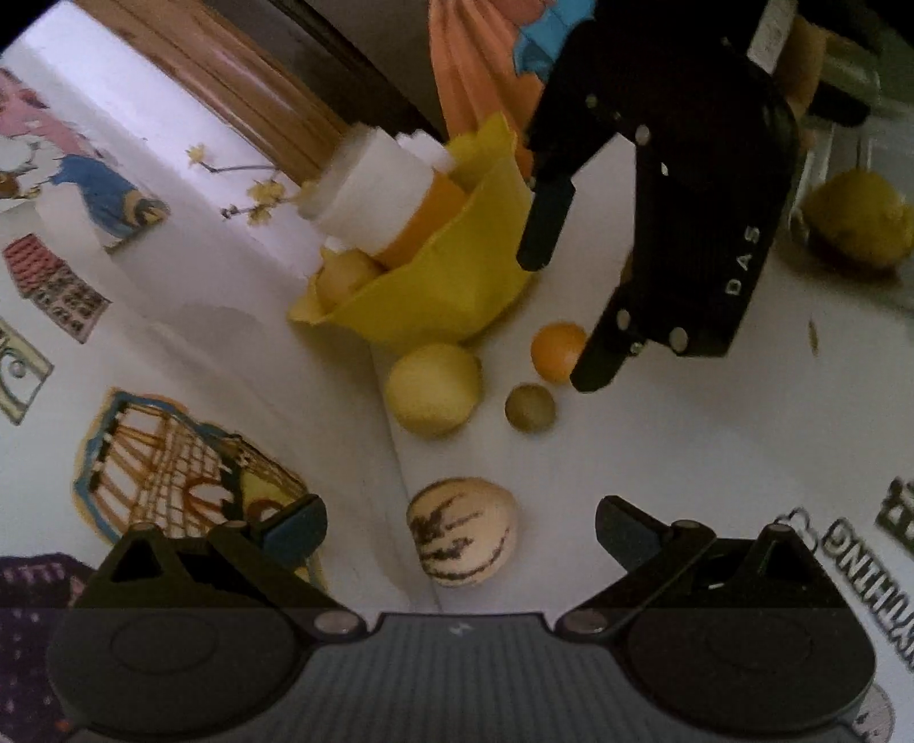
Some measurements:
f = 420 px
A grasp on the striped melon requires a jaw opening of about 47 millimetres.
